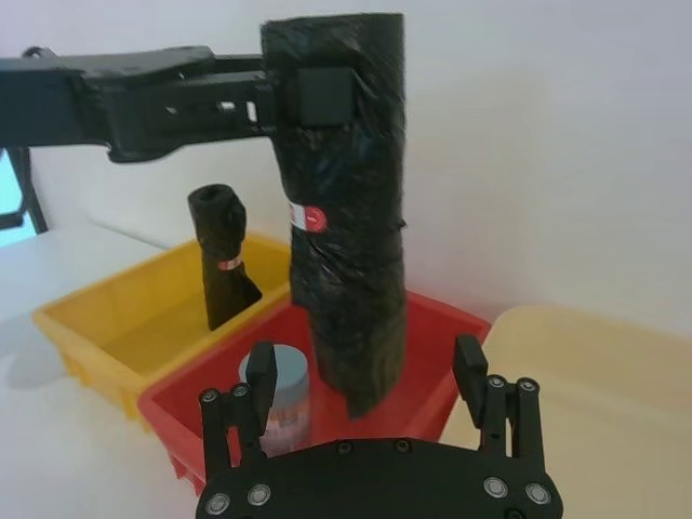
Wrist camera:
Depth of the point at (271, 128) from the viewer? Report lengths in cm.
14.6 centimetres
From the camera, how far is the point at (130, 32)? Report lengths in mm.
545 millimetres
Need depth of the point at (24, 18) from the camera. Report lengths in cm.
64.7 centimetres
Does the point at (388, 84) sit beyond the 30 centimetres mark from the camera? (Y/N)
N
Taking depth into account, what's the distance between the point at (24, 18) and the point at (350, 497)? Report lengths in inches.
33.6 inches
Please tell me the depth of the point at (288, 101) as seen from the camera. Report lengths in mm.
144 millimetres
